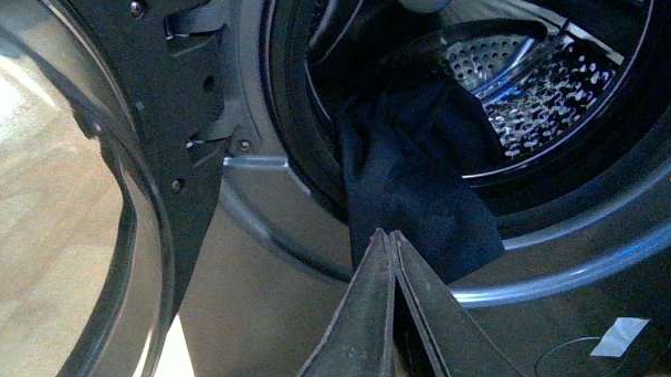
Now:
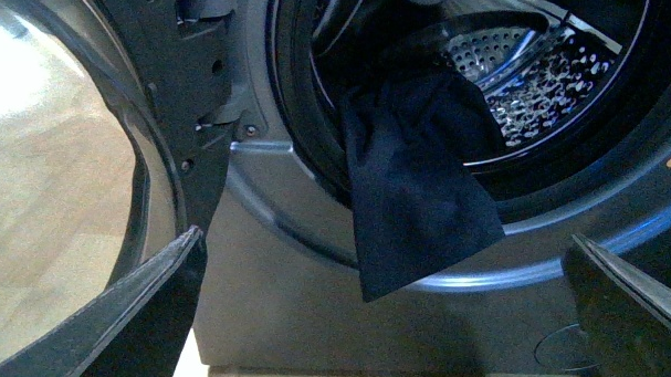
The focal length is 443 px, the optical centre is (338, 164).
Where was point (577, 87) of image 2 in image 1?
[577, 97]
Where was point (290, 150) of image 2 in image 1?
[285, 166]
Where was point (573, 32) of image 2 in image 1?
[572, 40]
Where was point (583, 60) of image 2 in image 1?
[582, 69]
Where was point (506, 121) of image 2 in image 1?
[505, 130]
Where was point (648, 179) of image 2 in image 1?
[651, 194]
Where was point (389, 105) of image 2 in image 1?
[387, 116]
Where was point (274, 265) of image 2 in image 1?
[269, 281]
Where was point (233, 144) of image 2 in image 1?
[226, 159]
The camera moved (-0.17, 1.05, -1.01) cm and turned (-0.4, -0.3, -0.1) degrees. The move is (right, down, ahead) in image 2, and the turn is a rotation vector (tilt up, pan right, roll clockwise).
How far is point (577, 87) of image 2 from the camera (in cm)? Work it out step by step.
Match in image 1: (577, 97)
Lens distortion: small
Corrected for the turn = (577, 97) rotated by (0.4, 0.3, 0.1) degrees = (580, 94)
Parallax in y = 94 - 87 = 7 px, too small to triangulate
Estimated depth ≈ 66.8 cm
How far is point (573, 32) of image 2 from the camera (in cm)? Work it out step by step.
Match in image 1: (572, 40)
Lens distortion: small
Corrected for the turn = (572, 40) rotated by (0.4, 0.3, 0.1) degrees = (576, 37)
Parallax in y = 37 - 32 = 5 px, too small to triangulate
Estimated depth ≈ 73.4 cm
